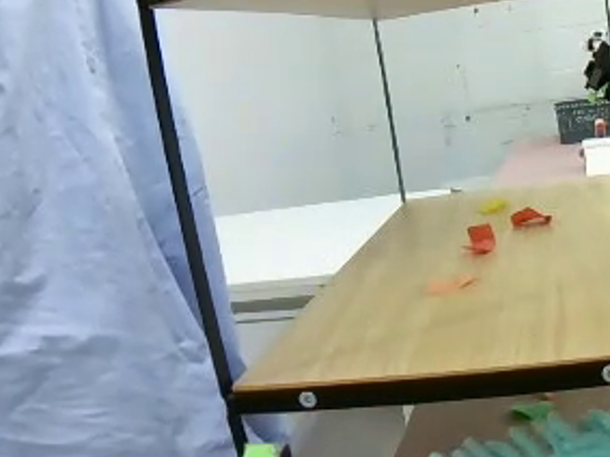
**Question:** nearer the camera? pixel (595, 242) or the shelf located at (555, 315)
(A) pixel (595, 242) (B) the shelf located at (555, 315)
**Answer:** B

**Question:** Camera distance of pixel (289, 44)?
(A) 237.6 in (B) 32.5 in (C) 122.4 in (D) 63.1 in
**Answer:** C

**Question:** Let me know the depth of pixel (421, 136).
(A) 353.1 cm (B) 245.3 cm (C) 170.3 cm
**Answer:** A

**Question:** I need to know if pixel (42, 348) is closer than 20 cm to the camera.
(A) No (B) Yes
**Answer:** A

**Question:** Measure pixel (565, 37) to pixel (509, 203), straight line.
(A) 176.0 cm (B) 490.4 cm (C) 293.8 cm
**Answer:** C

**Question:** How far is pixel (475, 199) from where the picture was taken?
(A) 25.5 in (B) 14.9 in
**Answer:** A

